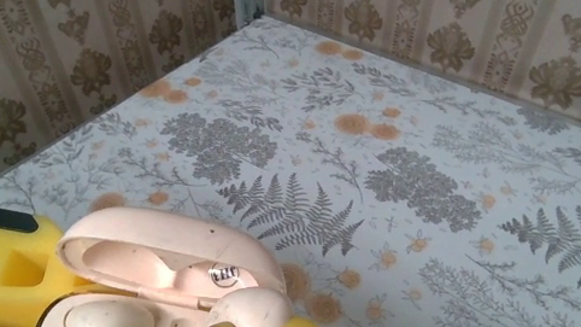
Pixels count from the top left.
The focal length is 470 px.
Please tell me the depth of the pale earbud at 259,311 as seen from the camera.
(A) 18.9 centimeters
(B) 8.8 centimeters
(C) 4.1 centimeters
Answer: (B)
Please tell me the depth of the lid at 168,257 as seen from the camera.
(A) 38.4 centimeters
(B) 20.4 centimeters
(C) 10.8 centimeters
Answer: (C)
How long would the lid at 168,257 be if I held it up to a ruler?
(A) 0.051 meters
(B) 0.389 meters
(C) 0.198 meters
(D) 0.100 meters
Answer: (A)
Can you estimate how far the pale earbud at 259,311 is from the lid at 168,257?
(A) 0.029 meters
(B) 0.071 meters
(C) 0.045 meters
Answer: (A)
